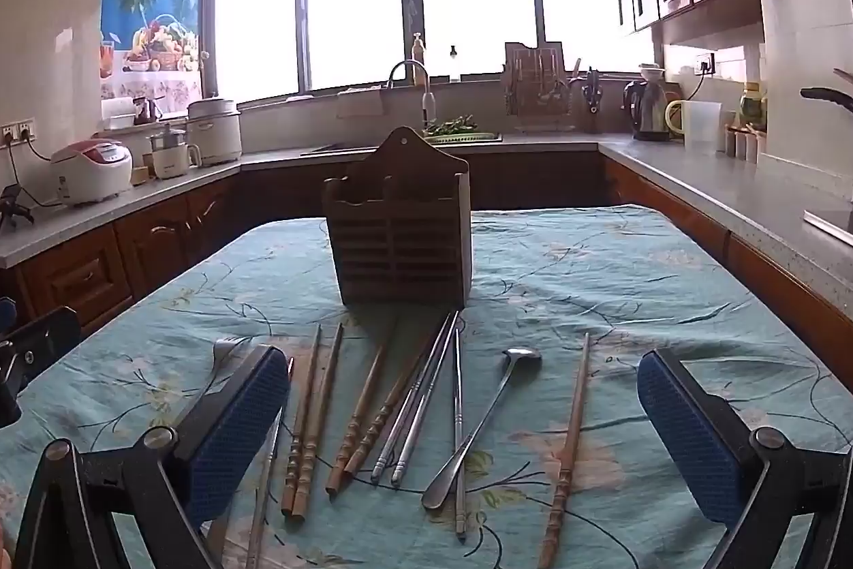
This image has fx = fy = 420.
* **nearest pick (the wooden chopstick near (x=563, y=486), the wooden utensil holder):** the wooden chopstick
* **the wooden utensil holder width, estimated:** 15.4 centimetres
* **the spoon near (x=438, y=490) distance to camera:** 21.2 centimetres
